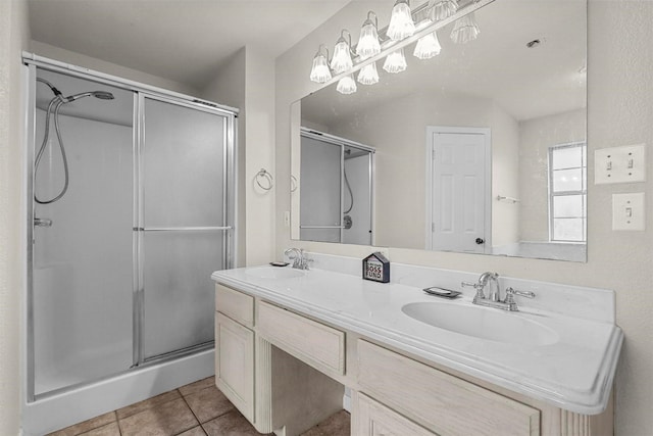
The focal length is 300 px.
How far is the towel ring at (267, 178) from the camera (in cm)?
230.9
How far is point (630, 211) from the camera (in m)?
0.876
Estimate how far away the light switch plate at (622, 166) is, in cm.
89.2
